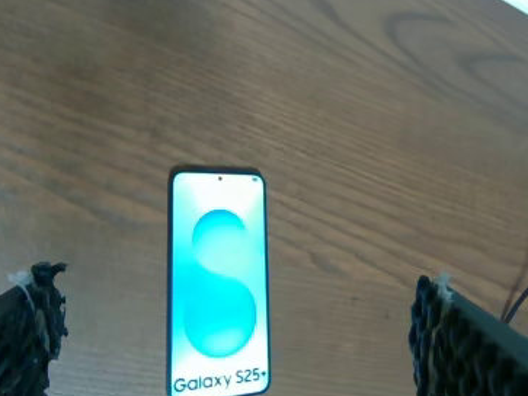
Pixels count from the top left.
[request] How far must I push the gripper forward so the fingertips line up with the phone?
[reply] 19 cm
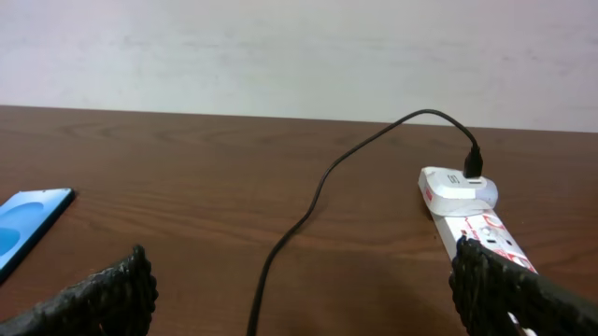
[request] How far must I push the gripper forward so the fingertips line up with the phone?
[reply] 23 cm
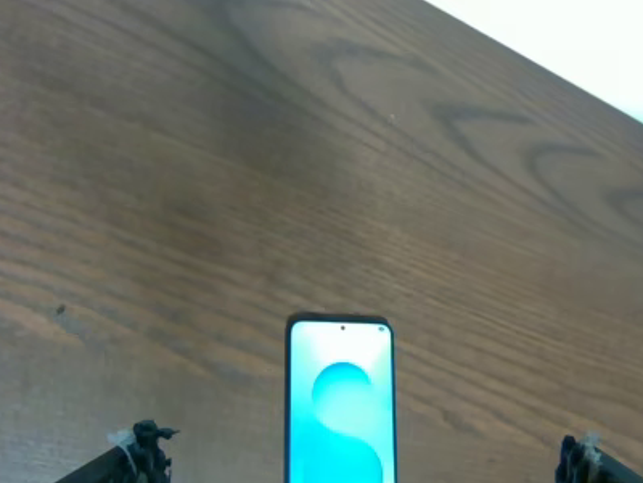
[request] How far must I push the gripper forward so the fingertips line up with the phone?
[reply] 20 cm
